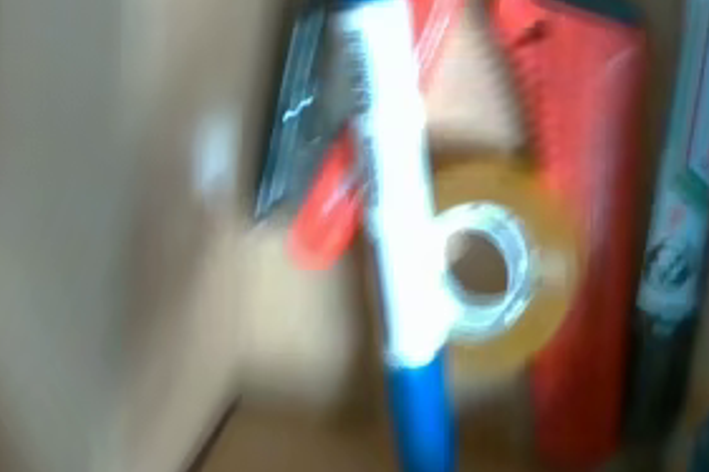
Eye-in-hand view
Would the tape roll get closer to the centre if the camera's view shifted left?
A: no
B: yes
A
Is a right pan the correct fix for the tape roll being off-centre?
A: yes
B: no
A
